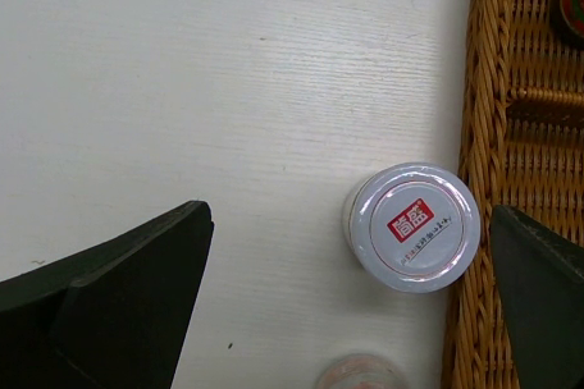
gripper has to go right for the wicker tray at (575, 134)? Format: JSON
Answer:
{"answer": true}
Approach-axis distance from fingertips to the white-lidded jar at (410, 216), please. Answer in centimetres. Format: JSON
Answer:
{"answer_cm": 4.5}
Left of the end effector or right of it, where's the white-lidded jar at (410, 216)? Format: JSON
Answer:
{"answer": "right"}
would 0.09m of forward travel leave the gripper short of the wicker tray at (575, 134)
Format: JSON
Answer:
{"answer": true}
